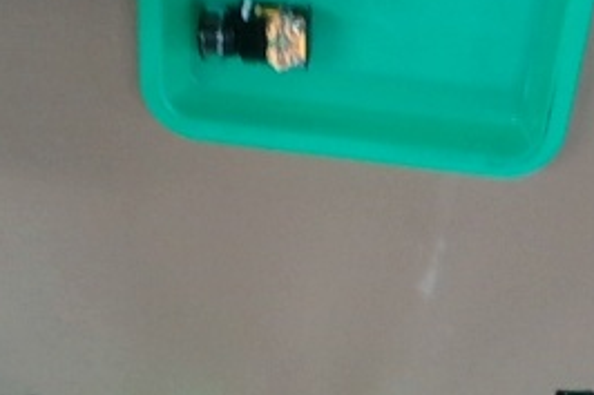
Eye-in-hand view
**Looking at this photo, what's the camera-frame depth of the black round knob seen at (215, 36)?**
20.4 in

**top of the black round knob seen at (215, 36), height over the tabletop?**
1.3 in

